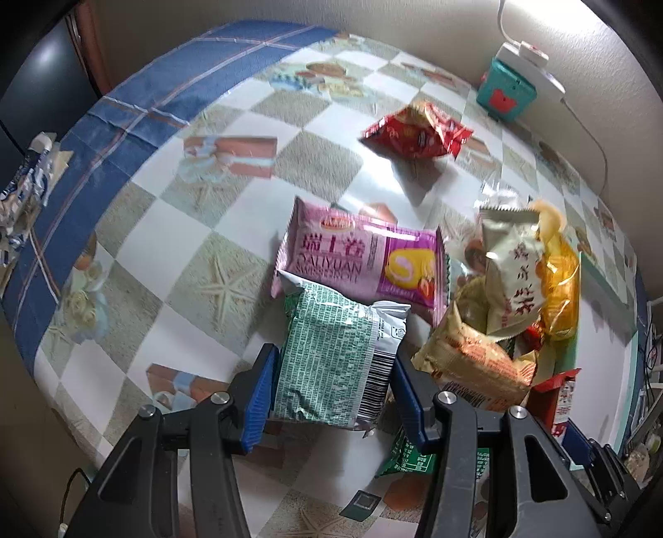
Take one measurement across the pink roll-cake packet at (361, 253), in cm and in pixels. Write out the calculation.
Real size: about 10.3 cm
Opposite edges: (286, 229), (445, 281)
Size in pixels = sqrt((445 - 286)^2 + (281 - 229)^2) = 167 px
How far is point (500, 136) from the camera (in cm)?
25.4
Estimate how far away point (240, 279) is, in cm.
15.9
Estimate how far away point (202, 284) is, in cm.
15.4
